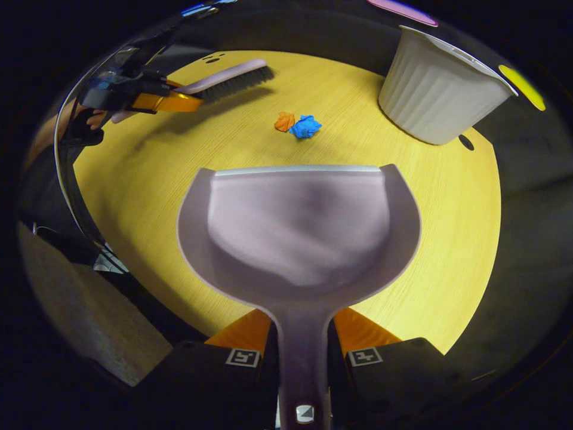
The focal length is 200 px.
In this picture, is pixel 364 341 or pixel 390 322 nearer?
pixel 364 341

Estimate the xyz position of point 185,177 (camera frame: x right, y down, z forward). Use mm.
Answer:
(-168, -70, 279)

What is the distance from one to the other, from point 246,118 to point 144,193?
9.65 inches

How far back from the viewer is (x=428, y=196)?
0.250m

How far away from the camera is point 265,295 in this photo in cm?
14.5

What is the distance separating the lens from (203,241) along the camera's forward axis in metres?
0.164

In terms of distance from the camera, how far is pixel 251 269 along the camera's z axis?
0.162 metres

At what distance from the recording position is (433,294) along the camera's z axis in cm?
20.1

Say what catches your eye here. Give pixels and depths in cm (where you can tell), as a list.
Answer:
- dustpan (299, 230): 17.5 cm
- trash (298, 125): 27.1 cm
- broom (231, 77)

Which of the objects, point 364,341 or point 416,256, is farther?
point 416,256

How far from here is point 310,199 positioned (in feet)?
0.592

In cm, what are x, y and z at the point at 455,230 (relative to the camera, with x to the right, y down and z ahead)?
(28.5, 2.8, 22.7)

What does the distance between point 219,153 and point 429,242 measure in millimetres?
371

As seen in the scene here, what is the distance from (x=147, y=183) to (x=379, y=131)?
44.4 cm

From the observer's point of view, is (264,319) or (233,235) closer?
(264,319)

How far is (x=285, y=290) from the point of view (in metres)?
0.151

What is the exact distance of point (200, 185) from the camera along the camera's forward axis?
18.1 centimetres

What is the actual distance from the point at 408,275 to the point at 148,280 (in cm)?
39.5
